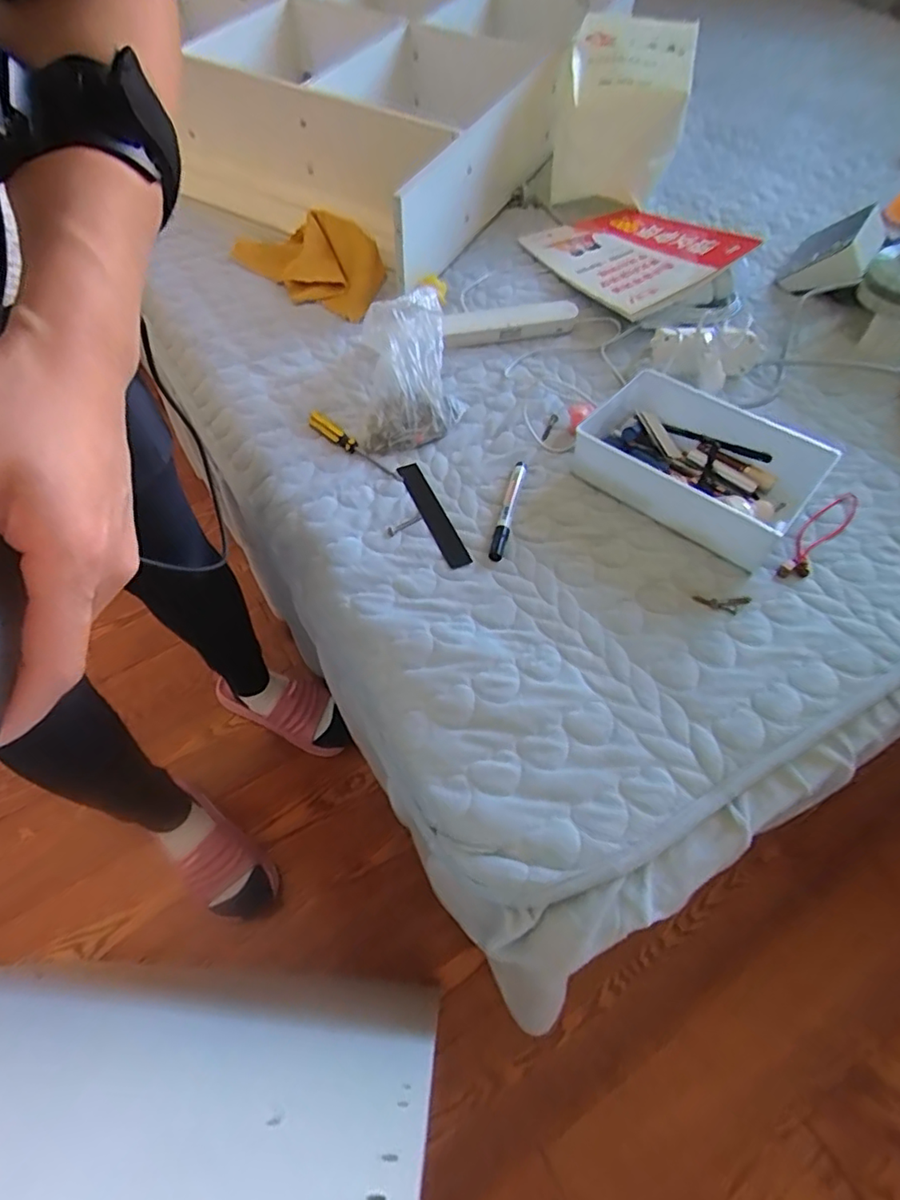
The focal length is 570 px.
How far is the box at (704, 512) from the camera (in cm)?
60.0
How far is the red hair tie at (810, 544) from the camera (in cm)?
58.2
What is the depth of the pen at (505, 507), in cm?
58.8
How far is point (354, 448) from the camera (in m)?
0.63
